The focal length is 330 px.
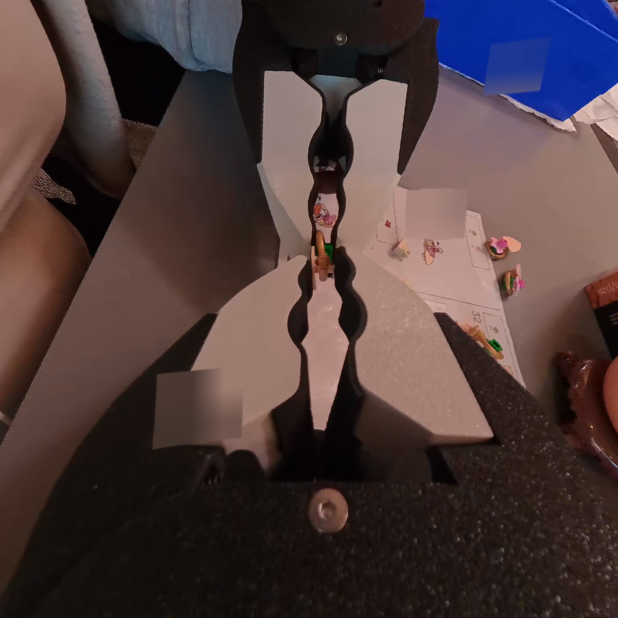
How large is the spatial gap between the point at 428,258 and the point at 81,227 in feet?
0.960

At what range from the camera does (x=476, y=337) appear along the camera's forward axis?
22.0cm

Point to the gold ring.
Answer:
(319, 244)

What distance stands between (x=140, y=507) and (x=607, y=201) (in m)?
0.554

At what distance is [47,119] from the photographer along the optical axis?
169 mm

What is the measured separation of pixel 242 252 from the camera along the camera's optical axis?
193 millimetres

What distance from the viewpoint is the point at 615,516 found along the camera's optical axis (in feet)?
0.660

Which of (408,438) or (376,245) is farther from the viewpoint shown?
(376,245)

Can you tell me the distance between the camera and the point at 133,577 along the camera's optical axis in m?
0.048

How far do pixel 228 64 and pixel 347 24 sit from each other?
0.423ft

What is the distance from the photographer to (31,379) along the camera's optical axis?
20.1cm

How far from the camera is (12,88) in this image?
14.6 centimetres

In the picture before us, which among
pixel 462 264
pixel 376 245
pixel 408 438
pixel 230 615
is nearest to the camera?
pixel 230 615

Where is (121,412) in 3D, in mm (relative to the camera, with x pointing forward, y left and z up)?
(72, 38, -20)

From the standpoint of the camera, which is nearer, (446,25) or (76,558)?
(76,558)

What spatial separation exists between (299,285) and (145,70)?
26.7 cm

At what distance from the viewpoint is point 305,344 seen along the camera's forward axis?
0.183m

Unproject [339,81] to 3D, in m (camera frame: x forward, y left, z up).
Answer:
(0.154, -0.016, 0.115)
